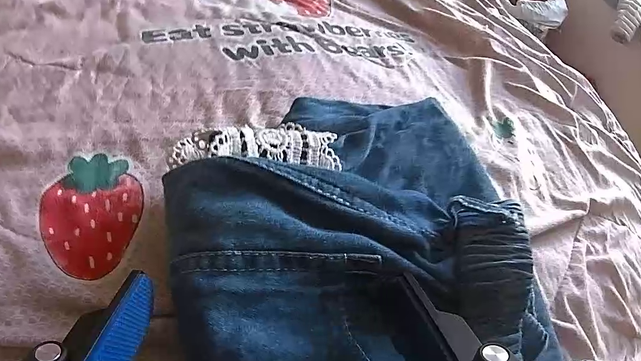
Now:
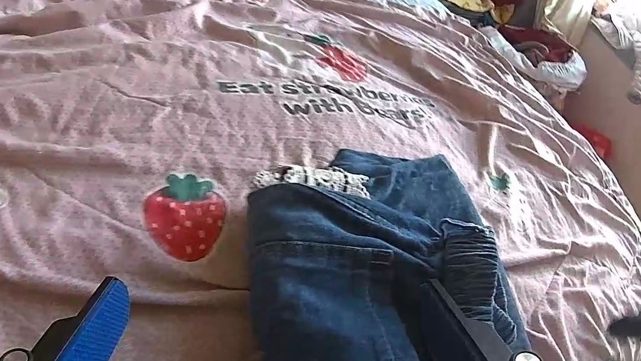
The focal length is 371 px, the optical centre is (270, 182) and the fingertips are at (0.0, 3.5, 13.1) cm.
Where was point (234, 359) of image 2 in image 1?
out of view
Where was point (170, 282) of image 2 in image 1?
[67, 312]
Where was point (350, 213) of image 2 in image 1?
[312, 197]
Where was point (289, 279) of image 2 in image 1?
[225, 312]
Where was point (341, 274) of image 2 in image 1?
[305, 296]
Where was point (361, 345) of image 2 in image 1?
out of view
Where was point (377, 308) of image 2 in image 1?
[365, 346]
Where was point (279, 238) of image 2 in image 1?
[205, 247]
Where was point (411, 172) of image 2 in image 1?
[396, 123]
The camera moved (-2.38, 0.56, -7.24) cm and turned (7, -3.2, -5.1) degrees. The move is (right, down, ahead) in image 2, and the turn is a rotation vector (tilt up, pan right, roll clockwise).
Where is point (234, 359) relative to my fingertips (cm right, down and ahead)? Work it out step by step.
In image 1: out of view, so can't triangulate
Depth by eye ≈ 18.0 cm
Right of the camera ≈ -1.9 cm
Down from the camera ≈ 9.4 cm
Offset = (right, down, depth) - fingertips = (-1.9, 9.4, 18.0) - (0.0, 3.5, 13.1) = (-1.9, 5.9, 4.9) cm
Between the fingers? no
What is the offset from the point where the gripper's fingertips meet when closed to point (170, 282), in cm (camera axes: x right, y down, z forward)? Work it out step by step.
In image 1: (67, 312)
Lens distortion: too large to triangulate
Depth by eye ≈ 19.9 cm
Right of the camera ≈ -5.7 cm
Down from the camera ≈ 5.7 cm
Offset = (right, down, depth) - fingertips = (-5.7, 5.7, 19.9) - (0.0, 3.5, 13.1) = (-5.7, 2.2, 6.8) cm
Between the fingers? no
